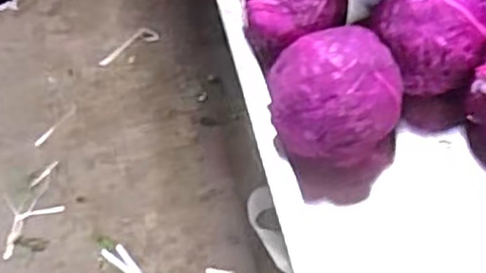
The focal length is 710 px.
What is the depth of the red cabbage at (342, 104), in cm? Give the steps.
Edges: (340, 26), (340, 166)
Real size ≈ 12.0 cm
Size in pixels = 166 − 26 = 140 px
Distance from the camera = focal length × real size ÷ size in pixels = 710 × 12.0 ÷ 140 = 60.9 cm
